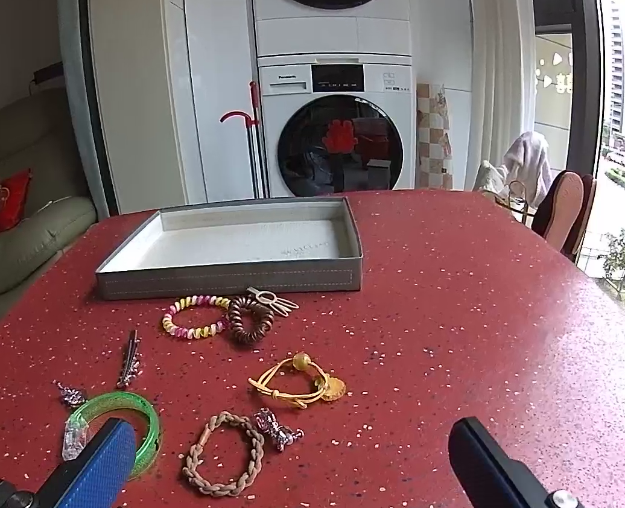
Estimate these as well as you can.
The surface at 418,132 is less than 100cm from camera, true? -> No.
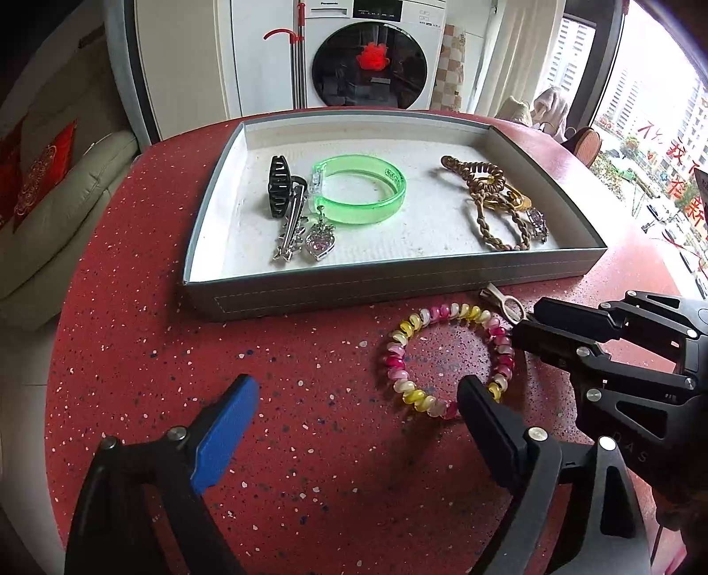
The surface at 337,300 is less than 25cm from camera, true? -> Yes.
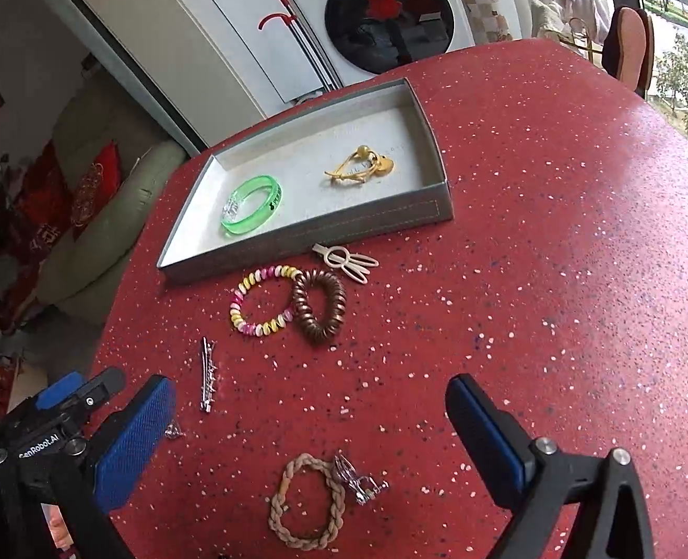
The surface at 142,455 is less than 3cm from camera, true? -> No.
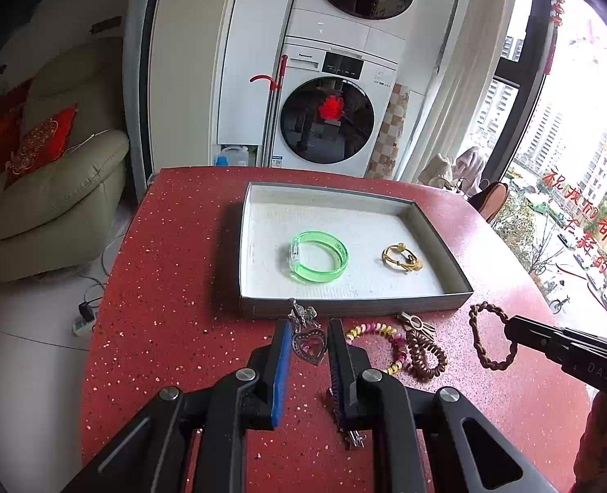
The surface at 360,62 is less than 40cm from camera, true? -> No.
